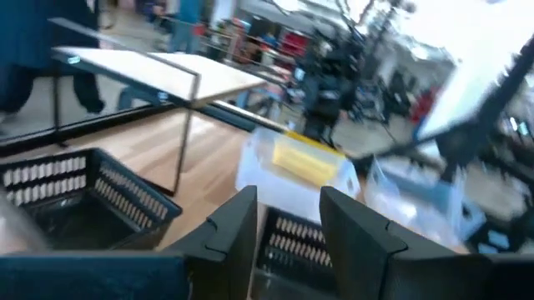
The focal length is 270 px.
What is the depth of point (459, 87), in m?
2.422
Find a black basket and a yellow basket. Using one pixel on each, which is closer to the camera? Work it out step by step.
Black basket: at (95, 209), depth ~ 31.5 cm
Yellow basket: at (309, 158), depth ~ 55.8 cm
Compare the depths: 31.5 < 55.8
Closer: black basket
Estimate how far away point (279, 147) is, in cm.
57.0
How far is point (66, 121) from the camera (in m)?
0.434
